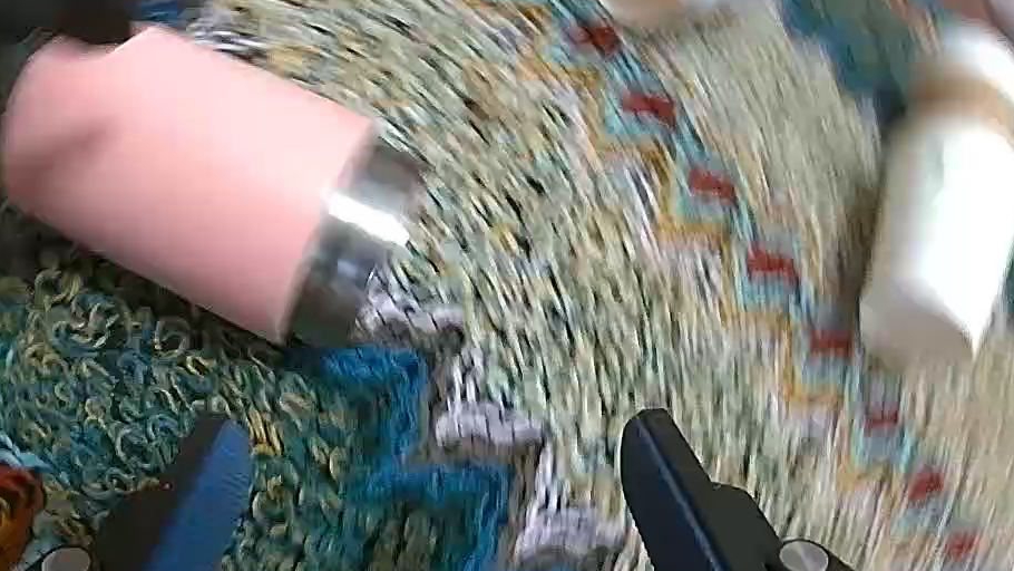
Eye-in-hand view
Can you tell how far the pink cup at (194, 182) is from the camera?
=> 5.8 in
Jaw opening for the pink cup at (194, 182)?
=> 2.3 in
